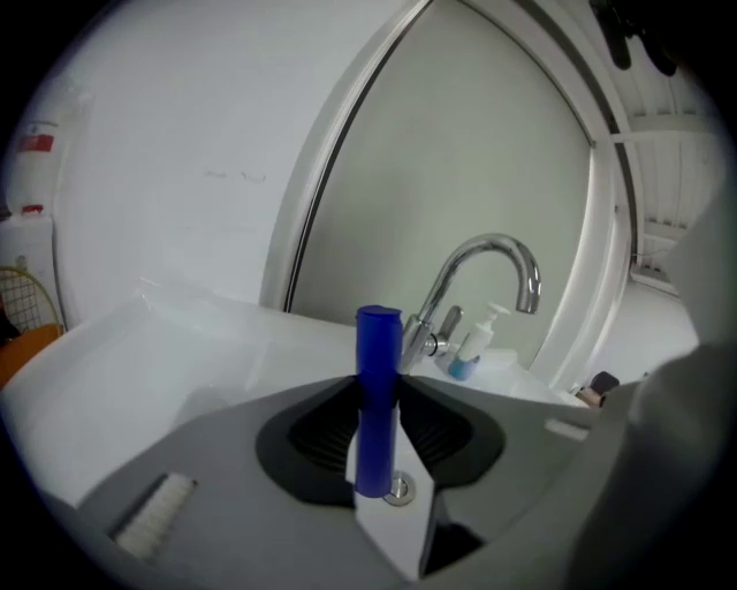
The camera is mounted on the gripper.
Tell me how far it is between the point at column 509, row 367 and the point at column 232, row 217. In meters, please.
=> 0.803 m
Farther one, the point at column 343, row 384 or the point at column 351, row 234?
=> the point at column 351, row 234
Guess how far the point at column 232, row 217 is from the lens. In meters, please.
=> 0.208 m
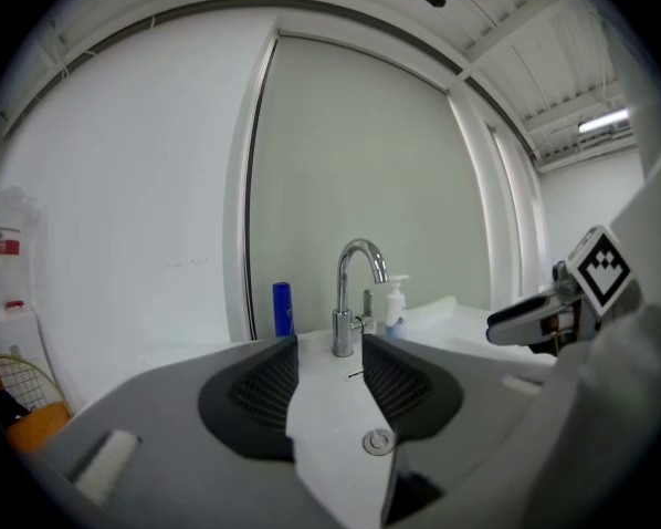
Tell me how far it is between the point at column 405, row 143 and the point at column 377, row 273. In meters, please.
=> 0.859 m
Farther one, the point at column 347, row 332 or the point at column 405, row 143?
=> the point at column 405, row 143
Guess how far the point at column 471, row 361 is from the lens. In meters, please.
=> 0.047 m
